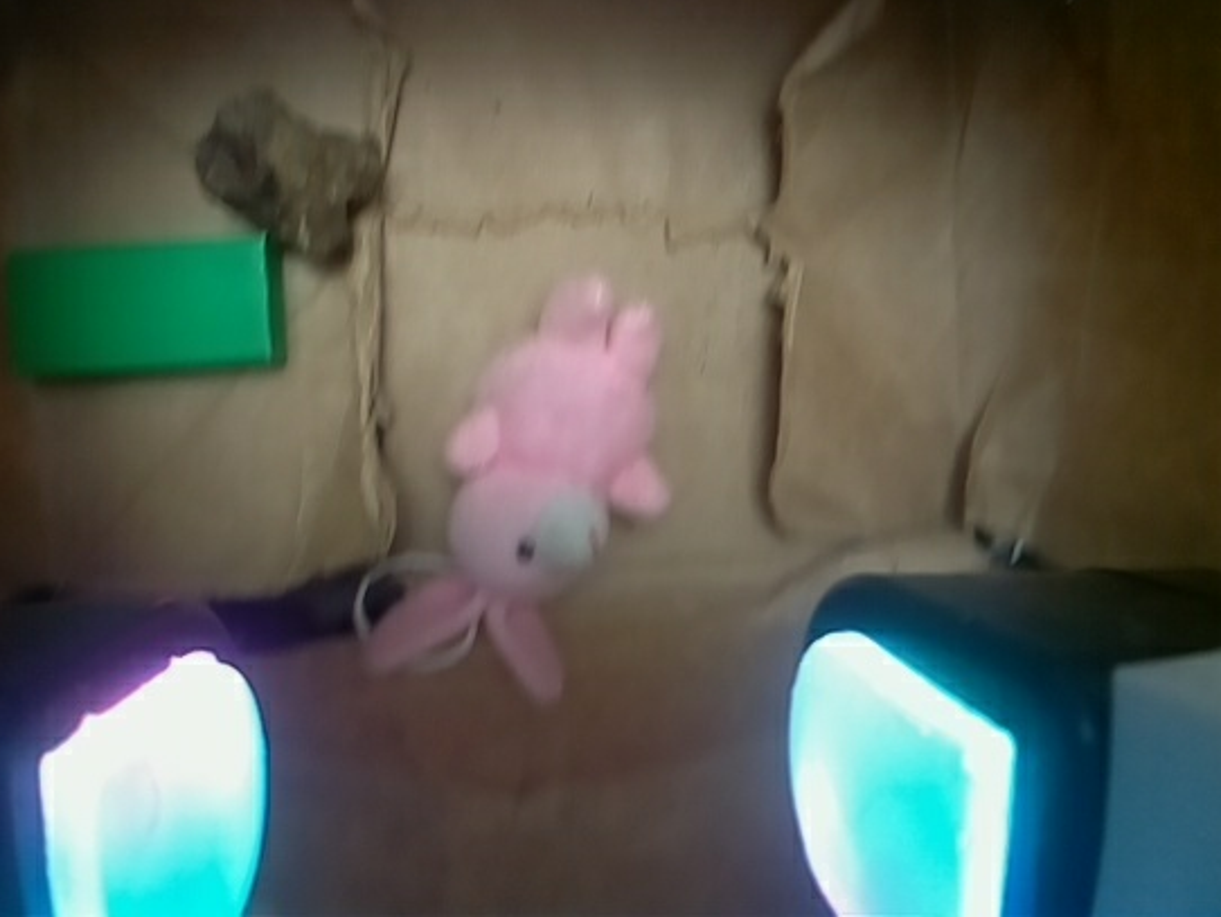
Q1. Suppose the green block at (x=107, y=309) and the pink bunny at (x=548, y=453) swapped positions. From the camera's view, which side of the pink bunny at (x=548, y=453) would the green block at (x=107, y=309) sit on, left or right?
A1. Right.

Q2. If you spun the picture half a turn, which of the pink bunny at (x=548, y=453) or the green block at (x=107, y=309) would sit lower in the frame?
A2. The green block.

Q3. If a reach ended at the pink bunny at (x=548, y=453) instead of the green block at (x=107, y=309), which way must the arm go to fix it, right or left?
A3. Left.

